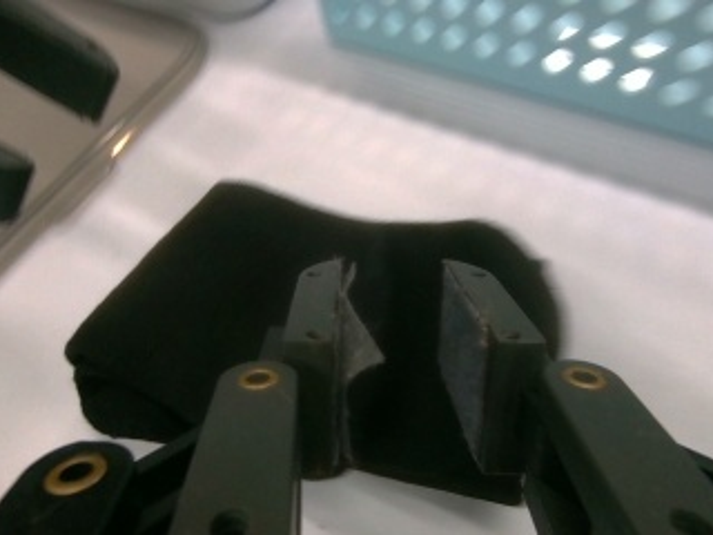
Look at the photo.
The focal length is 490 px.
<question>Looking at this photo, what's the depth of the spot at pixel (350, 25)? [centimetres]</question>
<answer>23.4 cm</answer>
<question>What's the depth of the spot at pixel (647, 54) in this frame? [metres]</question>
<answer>0.173 m</answer>
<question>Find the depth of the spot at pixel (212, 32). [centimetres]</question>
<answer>27.3 cm</answer>
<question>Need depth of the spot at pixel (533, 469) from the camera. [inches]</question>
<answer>2.8 in</answer>
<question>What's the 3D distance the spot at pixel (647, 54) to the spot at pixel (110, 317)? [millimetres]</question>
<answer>214 mm</answer>
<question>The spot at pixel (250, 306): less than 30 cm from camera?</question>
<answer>Yes</answer>
